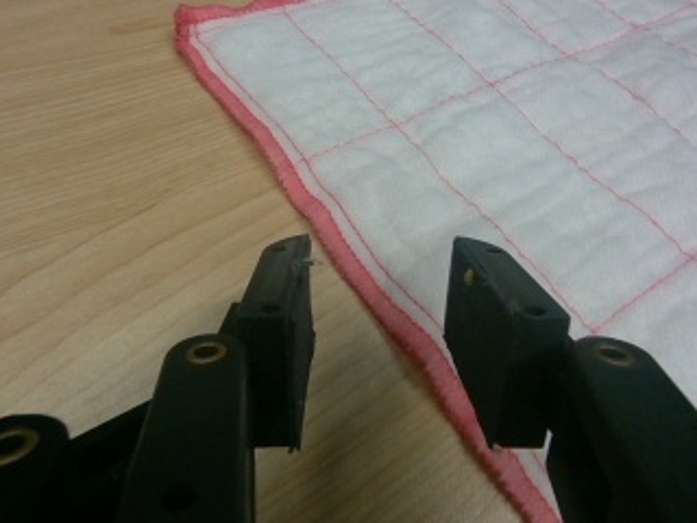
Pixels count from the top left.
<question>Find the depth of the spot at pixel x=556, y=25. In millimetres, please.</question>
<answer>The spot at pixel x=556, y=25 sits 216 mm from the camera.</answer>
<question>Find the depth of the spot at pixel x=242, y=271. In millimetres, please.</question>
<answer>The spot at pixel x=242, y=271 sits 135 mm from the camera.</answer>
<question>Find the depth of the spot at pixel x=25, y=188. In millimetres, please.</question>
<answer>The spot at pixel x=25, y=188 sits 143 mm from the camera.</answer>
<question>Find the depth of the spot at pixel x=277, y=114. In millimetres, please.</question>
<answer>The spot at pixel x=277, y=114 sits 170 mm from the camera.</answer>
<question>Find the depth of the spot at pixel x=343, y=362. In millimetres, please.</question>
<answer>The spot at pixel x=343, y=362 sits 123 mm from the camera.</answer>
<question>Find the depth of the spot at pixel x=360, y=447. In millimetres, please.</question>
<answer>The spot at pixel x=360, y=447 sits 112 mm from the camera.</answer>
